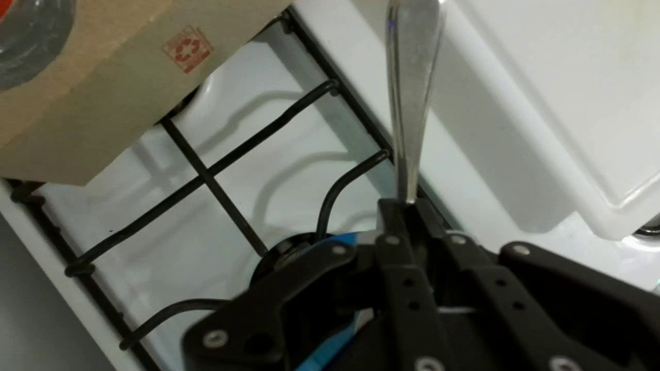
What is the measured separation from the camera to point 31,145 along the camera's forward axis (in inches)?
6.76

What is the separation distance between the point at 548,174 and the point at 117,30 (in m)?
0.26

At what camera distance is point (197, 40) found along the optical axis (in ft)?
0.68

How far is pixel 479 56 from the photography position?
242mm

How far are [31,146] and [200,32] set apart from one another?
97 mm

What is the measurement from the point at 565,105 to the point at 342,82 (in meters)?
0.15

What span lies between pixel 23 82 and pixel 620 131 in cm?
32.4

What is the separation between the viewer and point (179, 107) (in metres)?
0.30

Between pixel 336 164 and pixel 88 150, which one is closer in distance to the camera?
pixel 88 150

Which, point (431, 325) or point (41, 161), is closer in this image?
point (431, 325)

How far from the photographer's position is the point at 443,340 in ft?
0.25

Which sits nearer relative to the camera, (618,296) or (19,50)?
(618,296)

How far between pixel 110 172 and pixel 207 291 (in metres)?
0.12

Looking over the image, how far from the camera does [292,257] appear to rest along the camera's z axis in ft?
1.00

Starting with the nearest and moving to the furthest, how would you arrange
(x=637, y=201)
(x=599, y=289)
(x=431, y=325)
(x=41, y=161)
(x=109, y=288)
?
(x=431, y=325)
(x=599, y=289)
(x=41, y=161)
(x=637, y=201)
(x=109, y=288)

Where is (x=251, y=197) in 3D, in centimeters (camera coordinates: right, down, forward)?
(-6.4, 0.8, 30.0)

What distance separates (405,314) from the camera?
0.279 feet

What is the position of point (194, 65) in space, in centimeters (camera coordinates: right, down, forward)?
(-8.1, -7.2, 22.2)

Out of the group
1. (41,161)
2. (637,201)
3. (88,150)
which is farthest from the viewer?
(637,201)

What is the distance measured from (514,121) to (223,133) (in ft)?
0.69

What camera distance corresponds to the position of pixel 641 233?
0.914ft

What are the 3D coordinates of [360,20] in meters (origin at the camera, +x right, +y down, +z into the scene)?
(0.021, -0.122, 0.278)

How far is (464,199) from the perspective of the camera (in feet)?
0.91
